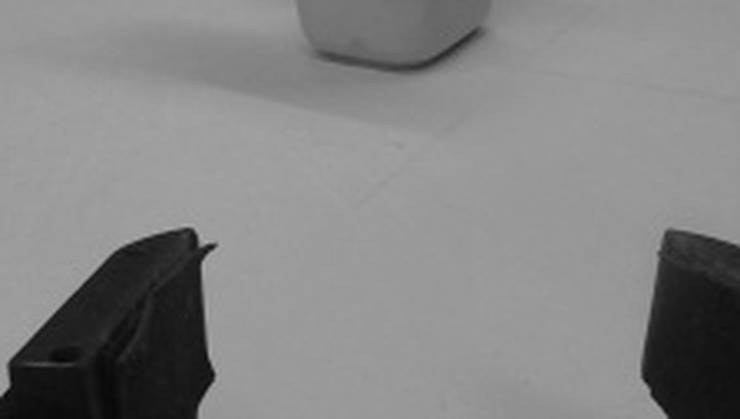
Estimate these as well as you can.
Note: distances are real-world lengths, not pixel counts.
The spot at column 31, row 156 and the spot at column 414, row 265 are 19 cm apart.
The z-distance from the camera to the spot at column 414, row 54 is 34 cm.
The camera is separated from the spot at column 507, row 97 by 31 cm.
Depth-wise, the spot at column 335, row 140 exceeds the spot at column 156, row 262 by 20 cm.
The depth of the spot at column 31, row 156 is 31 cm.
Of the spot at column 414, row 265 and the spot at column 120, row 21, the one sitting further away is the spot at column 120, row 21.
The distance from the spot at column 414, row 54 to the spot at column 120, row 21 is 22 cm.
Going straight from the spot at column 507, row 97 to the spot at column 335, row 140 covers 8 cm.
